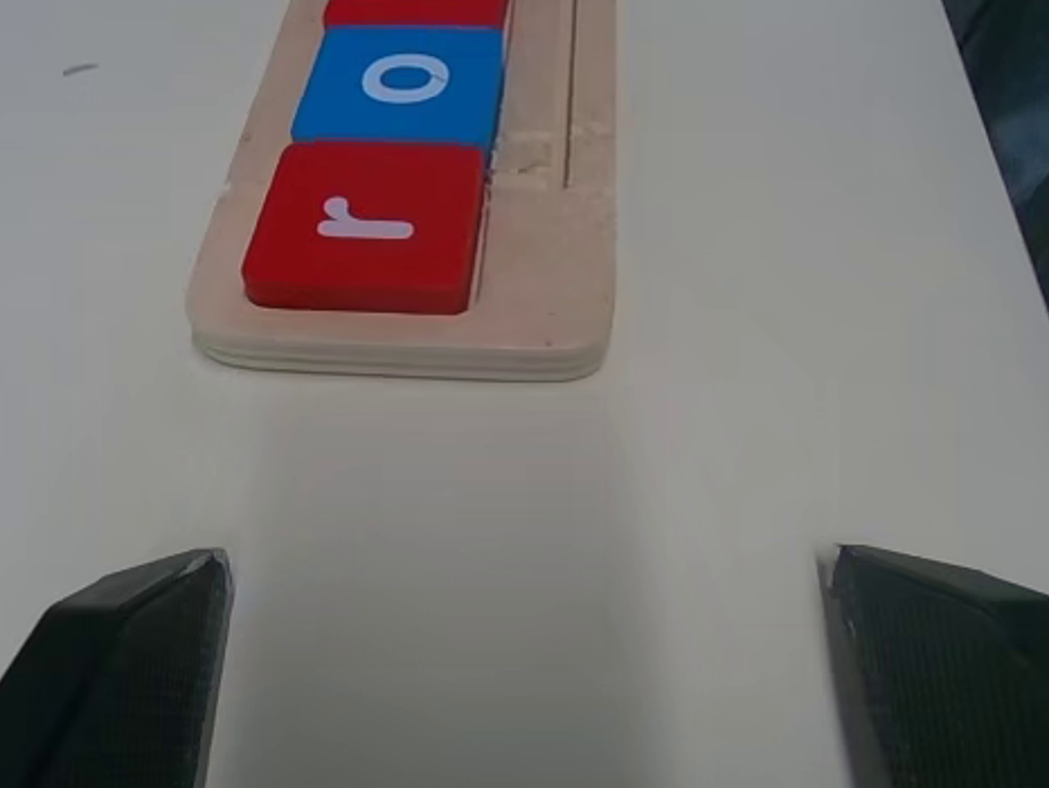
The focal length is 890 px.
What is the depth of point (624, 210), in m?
0.139
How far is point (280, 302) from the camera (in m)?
0.122
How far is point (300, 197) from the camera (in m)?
0.128
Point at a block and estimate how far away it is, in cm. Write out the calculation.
Location: (365, 228)
Endpoints: (257, 222), (477, 231)
Size in pixels = sqrt((477 - 257)^2 + (231 - 222)^2) = 220 px
Physical size: about 3.1 cm
Depth = focal length * physical size / size in pixels = 890 * 3.1 / 220 = 12.5 cm
